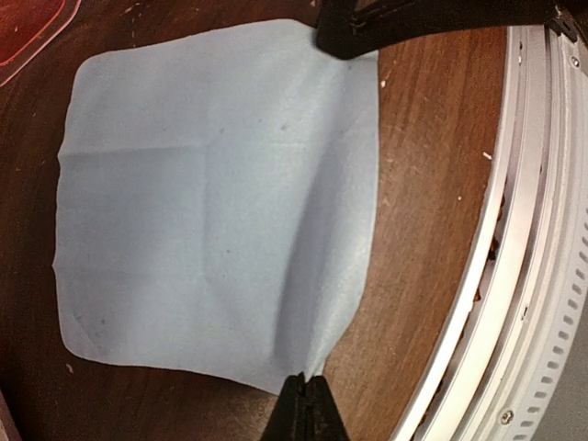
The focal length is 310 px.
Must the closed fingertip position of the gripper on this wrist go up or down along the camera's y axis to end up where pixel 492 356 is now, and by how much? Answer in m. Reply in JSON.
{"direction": "down", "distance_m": 0.018}

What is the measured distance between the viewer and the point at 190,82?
11.3 centimetres

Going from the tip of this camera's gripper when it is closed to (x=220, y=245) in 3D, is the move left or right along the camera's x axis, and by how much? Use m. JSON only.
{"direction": "left", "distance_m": 0.031}

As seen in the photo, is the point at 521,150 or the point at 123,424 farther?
the point at 521,150

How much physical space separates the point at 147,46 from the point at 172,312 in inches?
4.61

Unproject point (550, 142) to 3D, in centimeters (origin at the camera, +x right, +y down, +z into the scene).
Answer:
(16.6, -5.8, 15.4)

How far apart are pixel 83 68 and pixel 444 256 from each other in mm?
192

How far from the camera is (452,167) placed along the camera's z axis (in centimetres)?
13.8

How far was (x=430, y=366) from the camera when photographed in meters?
0.133

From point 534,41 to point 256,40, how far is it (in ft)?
0.700

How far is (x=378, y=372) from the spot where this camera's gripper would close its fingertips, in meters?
0.050

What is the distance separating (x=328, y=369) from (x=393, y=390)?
36 mm

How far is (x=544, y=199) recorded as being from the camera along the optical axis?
0.493 feet

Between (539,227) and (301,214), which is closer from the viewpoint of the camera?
(301,214)

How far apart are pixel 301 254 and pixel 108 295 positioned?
80 mm

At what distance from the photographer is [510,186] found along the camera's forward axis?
0.477 ft

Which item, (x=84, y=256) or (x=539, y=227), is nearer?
(x=84, y=256)

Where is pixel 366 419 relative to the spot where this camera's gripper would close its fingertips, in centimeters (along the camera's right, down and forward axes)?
(3.0, 3.7, 3.3)

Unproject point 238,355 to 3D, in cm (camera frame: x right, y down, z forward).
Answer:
(-2.4, 4.8, 11.2)

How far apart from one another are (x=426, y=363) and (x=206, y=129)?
0.475 feet

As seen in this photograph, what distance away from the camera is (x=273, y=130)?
114 millimetres

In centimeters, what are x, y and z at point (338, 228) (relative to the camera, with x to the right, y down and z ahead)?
(1.2, -0.1, 10.2)

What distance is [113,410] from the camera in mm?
105

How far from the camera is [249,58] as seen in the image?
0.368 ft

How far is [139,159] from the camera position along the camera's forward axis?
0.363 feet
